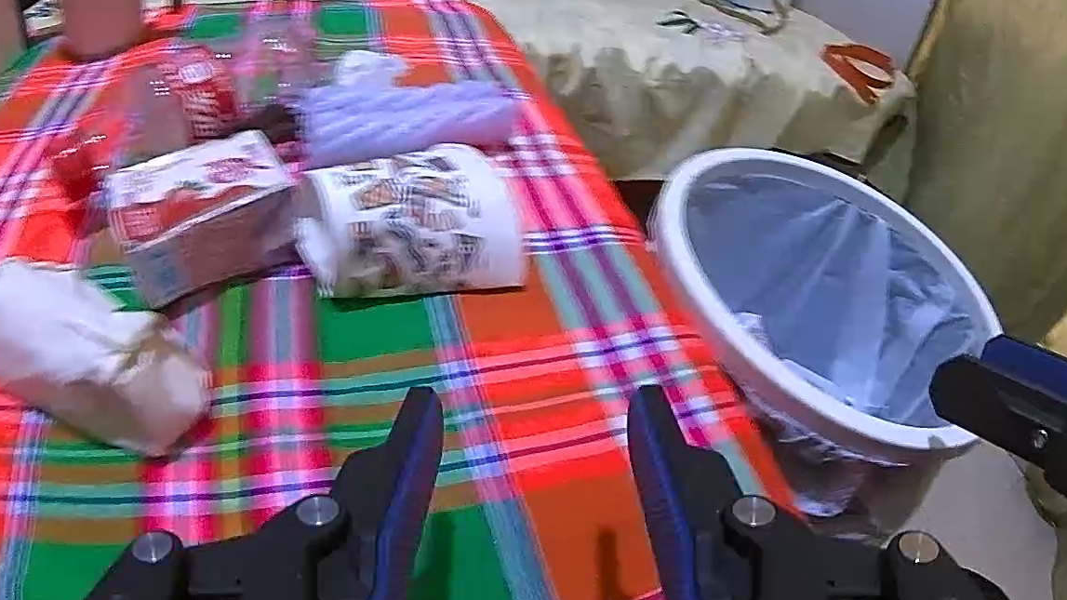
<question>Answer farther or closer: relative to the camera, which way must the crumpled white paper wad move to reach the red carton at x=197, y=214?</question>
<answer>Farther.</answer>
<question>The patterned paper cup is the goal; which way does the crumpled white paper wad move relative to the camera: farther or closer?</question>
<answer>Farther.</answer>
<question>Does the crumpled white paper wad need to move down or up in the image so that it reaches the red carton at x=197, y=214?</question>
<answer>Up.</answer>
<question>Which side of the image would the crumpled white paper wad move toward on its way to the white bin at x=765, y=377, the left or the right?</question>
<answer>Right.</answer>
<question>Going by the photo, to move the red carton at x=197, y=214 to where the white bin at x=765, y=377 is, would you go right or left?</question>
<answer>Right.</answer>
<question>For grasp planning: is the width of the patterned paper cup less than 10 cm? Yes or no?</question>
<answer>Yes.</answer>
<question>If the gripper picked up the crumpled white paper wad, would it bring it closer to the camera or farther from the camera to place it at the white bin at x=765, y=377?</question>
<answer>Farther.</answer>
